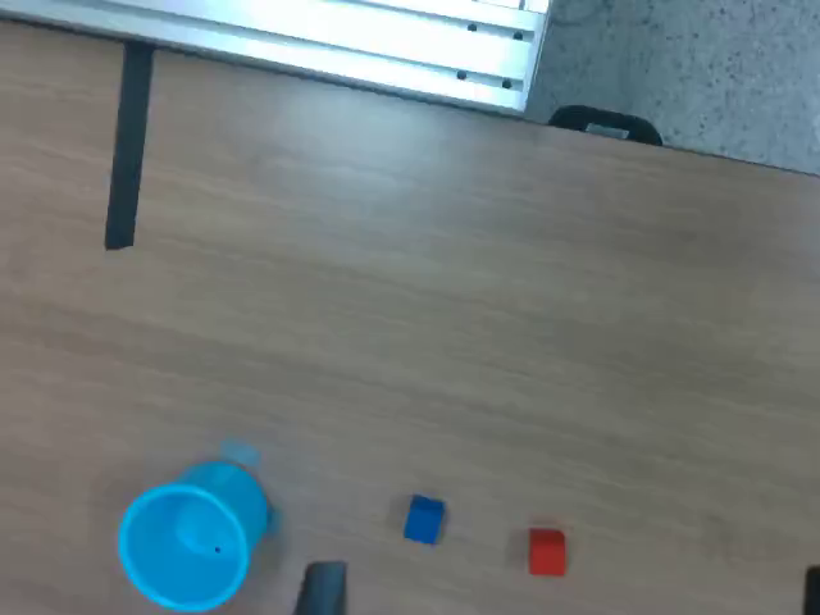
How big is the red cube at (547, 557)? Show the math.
Real span ≈ 3.3 cm
Edge pixels: (547, 529), (547, 574)
Span in pixels = 574 − 529 = 45 px
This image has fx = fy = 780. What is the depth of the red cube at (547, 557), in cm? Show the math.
Depth = focal length × real span ÷ span in pixels = 780 × 3.3 ÷ 45 = 57.2 cm
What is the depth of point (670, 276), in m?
0.566
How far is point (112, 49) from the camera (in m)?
0.589
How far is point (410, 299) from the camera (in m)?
0.595
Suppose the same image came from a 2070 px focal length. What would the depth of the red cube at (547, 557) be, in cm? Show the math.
Depth = focal length × real span ÷ span in pixels = 2070 × 3.3 ÷ 45 = 151.8 cm
